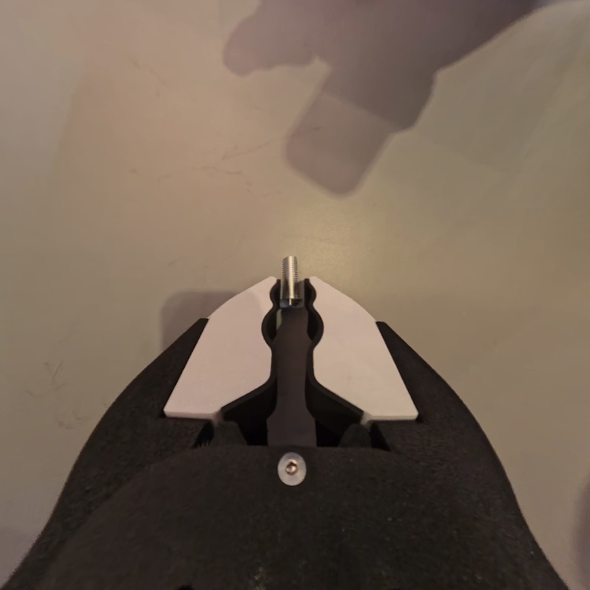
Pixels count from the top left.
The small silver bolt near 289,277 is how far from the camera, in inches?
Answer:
Roughly 5.4 inches from the viewpoint.
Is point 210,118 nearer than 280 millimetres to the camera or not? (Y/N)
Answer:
Y
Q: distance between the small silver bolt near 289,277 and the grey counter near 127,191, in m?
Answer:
roughly 0.103 metres
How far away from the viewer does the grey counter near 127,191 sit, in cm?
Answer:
14.0 centimetres, roughly.
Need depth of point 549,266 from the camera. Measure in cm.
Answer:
Maybe 16.5 centimetres.
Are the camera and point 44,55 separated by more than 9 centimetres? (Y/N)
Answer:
Y
